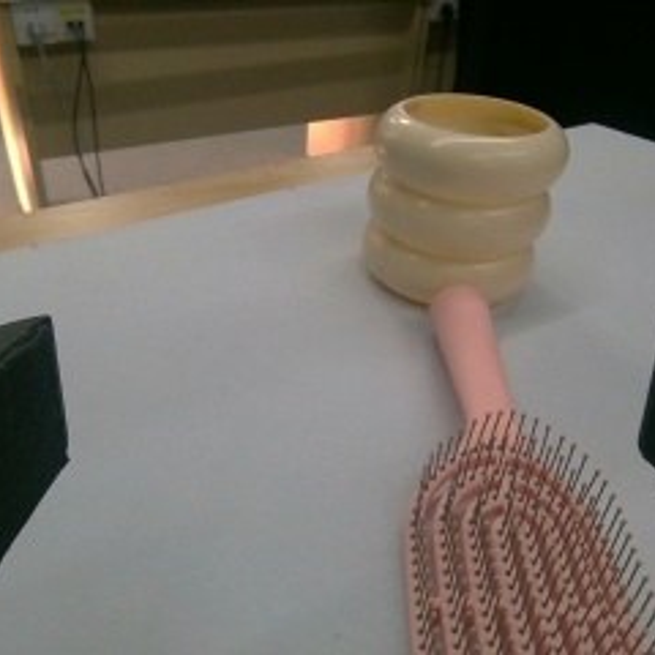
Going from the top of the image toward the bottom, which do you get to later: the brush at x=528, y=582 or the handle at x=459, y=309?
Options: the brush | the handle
the brush

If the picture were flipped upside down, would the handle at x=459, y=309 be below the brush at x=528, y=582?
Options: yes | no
yes

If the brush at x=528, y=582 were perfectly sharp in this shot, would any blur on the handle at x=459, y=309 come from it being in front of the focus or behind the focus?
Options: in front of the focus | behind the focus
behind the focus

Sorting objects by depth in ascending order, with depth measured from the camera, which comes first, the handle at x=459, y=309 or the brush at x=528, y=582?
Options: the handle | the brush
the brush

